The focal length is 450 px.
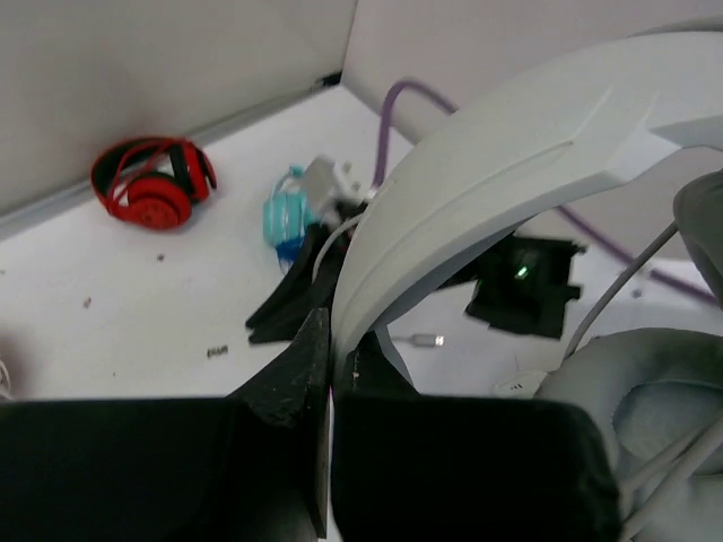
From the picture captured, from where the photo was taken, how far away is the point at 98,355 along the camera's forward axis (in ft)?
1.82

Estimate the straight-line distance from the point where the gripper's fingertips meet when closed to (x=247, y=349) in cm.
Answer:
48.7

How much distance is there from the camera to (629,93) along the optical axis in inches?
3.04

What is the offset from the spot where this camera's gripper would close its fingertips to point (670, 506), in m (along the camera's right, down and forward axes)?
(0.116, 0.066, 0.006)

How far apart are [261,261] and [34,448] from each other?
2.172 feet

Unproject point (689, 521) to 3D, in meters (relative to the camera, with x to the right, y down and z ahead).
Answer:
(0.114, 0.086, 0.153)

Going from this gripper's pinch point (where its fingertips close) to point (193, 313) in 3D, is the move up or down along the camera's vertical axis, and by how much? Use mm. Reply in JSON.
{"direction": "down", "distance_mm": 36}

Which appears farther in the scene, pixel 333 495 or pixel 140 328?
pixel 140 328

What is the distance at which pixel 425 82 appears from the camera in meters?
0.82

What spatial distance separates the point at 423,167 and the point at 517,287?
0.29 m

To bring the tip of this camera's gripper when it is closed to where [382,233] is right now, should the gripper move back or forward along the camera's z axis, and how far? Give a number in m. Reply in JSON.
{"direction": "back", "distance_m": 0.050}

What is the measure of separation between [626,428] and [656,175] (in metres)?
0.59

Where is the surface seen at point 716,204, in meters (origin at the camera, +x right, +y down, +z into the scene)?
(0.097, -0.019, 0.120)

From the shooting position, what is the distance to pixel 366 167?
835mm

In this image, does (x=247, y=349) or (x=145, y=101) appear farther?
(x=145, y=101)

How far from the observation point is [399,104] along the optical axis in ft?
2.92

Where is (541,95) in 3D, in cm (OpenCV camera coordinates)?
(3.5, -3.5, 8.5)

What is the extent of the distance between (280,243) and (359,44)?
487 millimetres

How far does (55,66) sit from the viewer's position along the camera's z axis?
53.4cm

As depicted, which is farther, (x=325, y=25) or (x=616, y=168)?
(x=325, y=25)

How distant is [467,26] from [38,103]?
0.62 meters

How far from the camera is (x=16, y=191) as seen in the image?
0.62m

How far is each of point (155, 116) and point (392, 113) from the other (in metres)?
0.46

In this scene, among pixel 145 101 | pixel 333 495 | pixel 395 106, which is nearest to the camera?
pixel 333 495

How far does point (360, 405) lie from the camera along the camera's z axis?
3.4cm

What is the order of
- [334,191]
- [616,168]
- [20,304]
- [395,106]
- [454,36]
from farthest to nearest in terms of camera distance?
[395,106] → [454,36] → [20,304] → [334,191] → [616,168]

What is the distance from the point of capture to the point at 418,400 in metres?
0.03
